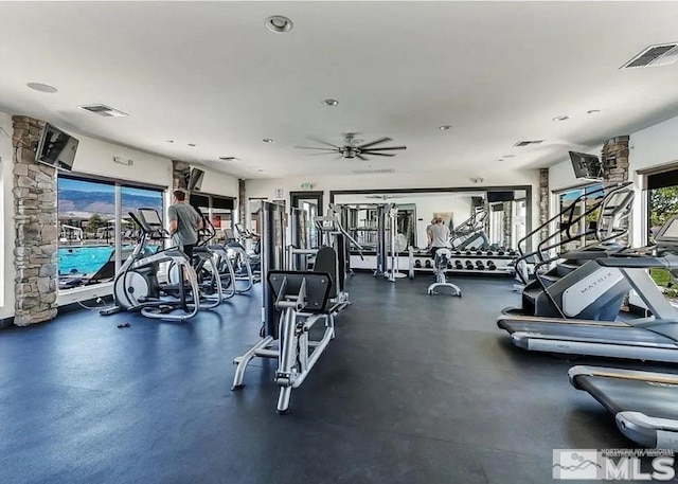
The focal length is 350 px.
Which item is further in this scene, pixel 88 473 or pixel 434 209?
pixel 434 209

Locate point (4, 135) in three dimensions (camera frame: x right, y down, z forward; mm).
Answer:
(-4113, -1317, 4352)

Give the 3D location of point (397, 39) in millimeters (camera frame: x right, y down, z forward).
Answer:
(434, -1493, 2609)

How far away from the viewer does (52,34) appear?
8.27ft

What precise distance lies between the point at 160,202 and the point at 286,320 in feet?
19.2

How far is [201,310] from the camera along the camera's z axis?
5.29 meters

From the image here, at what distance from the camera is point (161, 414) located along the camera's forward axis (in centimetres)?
237

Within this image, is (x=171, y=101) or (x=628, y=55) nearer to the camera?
(x=628, y=55)

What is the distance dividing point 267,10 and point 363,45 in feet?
2.57

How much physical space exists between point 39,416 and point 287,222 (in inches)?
109

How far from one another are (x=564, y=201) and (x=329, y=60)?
23.6 ft

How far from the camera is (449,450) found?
1.99m

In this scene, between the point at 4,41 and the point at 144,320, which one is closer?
the point at 4,41

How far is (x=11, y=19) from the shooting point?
7.68ft

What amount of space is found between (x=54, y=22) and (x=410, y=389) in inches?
142

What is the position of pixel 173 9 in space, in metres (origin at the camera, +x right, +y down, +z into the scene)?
(-1.04, -1.47, 2.22)

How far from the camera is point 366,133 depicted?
5227mm

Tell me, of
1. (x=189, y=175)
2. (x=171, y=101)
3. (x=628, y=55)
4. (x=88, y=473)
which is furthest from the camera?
(x=189, y=175)

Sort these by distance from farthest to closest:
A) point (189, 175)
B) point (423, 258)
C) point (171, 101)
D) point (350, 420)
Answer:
1. point (423, 258)
2. point (189, 175)
3. point (171, 101)
4. point (350, 420)

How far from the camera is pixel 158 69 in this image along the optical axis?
3086 millimetres

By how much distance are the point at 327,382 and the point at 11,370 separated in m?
2.79

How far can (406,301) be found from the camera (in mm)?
5996

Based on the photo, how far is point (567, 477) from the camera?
5.81 ft
